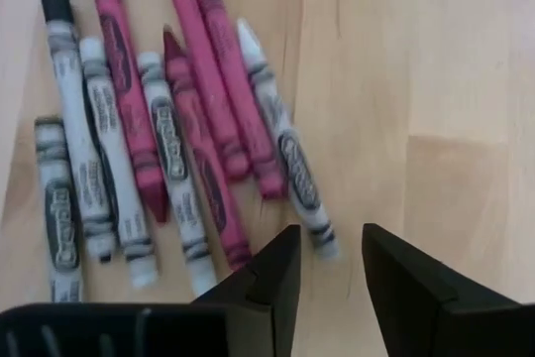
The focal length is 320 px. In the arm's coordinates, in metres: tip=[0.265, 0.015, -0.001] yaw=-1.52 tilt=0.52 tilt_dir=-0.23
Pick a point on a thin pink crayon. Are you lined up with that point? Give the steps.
Thin pink crayon: pixel (213, 95)
Spot straight below the gripper: (332, 234)
Gap right in the picture ≈ -0.043 m
Gap up in the picture ≈ 0.047 m
Picture right, in the arm's axes = (cos(yaw), sin(yaw)) = (cos(-1.52), sin(-1.52)) = (0.051, -0.999)
Picture up, in the arm's axes = (-sin(yaw), cos(yaw)) = (0.999, 0.051)
Move = gap right · picture right + gap up · picture up = -0.043 · (0.051, -0.999) + 0.047 · (0.999, 0.051) = (0.045, 0.045) m
Target = tip + move = (0.265, 0.015) + (0.045, 0.045) = (0.310, 0.060) m
Length of the move = √(0.045² + 0.045²) = 0.064 m
Lined up (within 0.02 m)? 0.064 ≥ 0.02, so no
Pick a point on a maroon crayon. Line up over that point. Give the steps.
Maroon crayon: pixel (119, 46)
Spot straight below the gripper: (332, 234)
Gap right in the picture ≈ -0.075 m
Gap up in the picture ≈ 0.063 m
Picture right, in the arm's axes = (cos(yaw), sin(yaw)) = (cos(-1.52), sin(-1.52)) = (0.051, -0.999)
Picture up, in the arm's axes = (-sin(yaw), cos(yaw)) = (0.999, 0.051)
Move = gap right · picture right + gap up · picture up = -0.075 · (0.051, -0.999) + 0.063 · (0.999, 0.051) = (0.059, 0.078) m
Target = tip + move = (0.265, 0.015) + (0.059, 0.078) = (0.324, 0.093) m
Length of the move = √(0.059² + 0.078²) = 0.098 m
Lined up already (within 0.02 m)? 0.098 ≥ 0.02, so no
